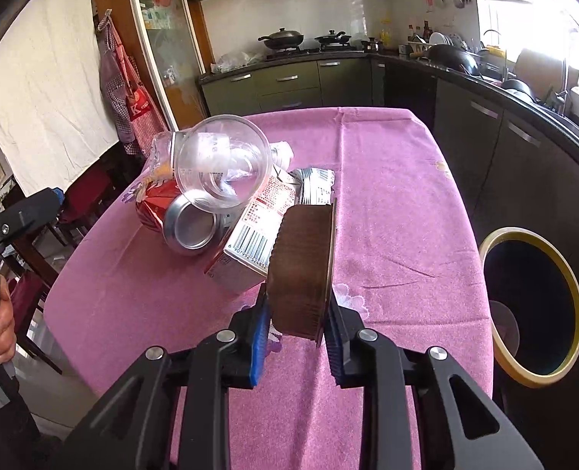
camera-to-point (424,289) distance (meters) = 0.164
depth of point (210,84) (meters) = 1.403
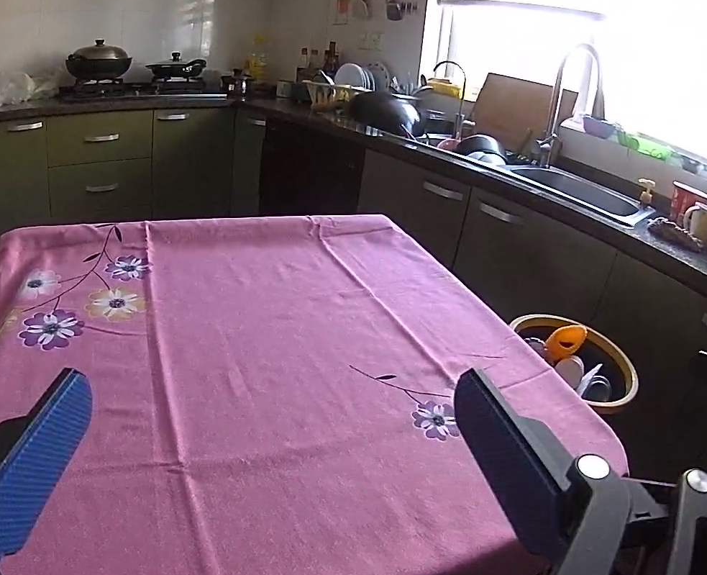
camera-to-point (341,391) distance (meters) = 0.397
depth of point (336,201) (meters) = 1.452
